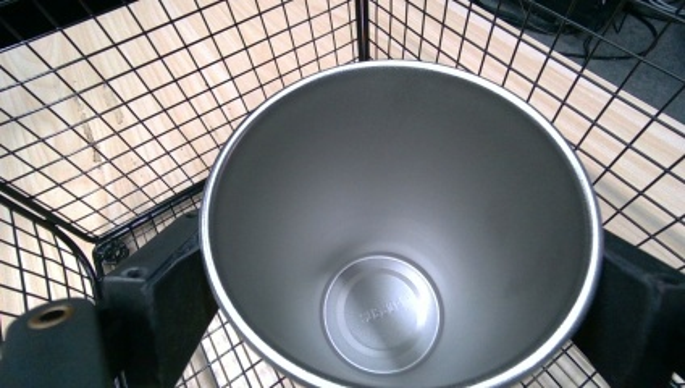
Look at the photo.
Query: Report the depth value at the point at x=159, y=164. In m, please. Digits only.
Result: 0.247
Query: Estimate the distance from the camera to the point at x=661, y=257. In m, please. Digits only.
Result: 0.182
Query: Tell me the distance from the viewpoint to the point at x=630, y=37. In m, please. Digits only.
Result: 1.260
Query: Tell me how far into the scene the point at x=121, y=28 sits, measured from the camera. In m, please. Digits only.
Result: 0.337
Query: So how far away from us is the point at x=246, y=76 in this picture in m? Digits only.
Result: 0.286
